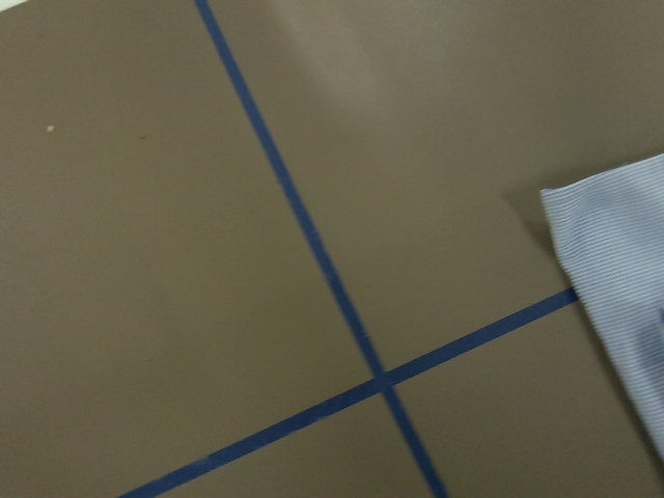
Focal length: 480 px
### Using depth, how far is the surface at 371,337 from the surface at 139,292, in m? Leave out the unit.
0.170

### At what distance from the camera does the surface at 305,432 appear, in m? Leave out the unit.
0.323

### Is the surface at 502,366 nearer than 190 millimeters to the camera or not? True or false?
False.

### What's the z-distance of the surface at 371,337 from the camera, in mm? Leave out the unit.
334

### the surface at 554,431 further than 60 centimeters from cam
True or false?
False.

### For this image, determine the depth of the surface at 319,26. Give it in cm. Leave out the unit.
38.8

